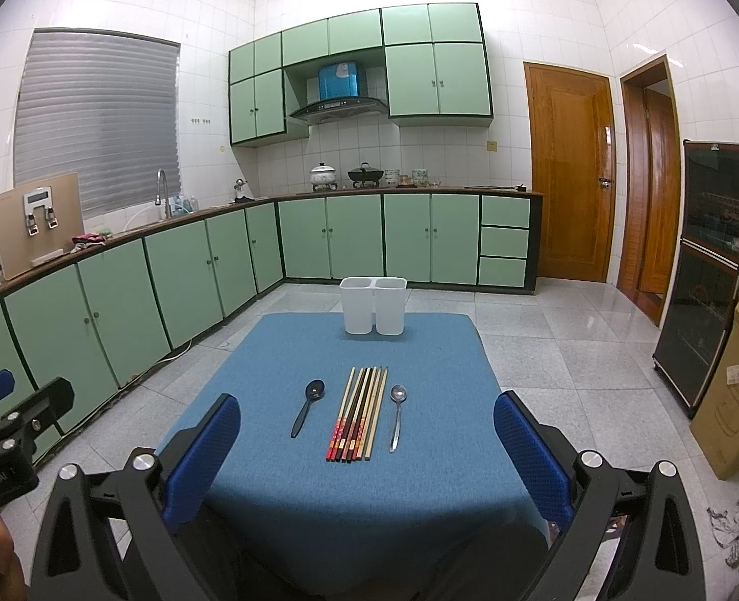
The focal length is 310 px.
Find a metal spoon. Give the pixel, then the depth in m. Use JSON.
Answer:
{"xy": [396, 414], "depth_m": 0.493}

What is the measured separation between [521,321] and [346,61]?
2.486 meters

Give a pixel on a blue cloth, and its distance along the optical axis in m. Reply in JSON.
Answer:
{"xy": [357, 493], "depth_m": 0.351}

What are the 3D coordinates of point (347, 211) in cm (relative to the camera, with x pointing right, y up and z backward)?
(-17.3, 69.5, -238.7)

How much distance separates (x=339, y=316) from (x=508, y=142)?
2386mm

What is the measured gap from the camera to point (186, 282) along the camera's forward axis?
1.651m

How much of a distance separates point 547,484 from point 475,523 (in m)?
0.337

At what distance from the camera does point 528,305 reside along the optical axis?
6.763ft

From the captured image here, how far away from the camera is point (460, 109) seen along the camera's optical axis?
1.917 metres

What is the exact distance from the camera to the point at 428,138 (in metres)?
2.472

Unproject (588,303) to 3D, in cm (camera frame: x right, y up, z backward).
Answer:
(172.7, -1.8, -203.3)

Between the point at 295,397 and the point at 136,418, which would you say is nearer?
the point at 295,397

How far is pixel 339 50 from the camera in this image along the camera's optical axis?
1.941 meters

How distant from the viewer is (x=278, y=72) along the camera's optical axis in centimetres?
213.8

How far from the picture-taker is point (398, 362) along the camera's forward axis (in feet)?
2.093

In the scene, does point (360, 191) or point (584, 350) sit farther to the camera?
point (360, 191)

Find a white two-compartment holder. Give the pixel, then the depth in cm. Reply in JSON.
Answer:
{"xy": [373, 305], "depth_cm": 72.3}

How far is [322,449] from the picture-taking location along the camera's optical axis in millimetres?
426

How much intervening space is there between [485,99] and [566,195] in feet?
3.778

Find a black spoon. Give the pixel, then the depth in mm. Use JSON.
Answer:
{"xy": [315, 390], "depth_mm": 547}

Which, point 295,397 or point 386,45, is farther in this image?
point 386,45
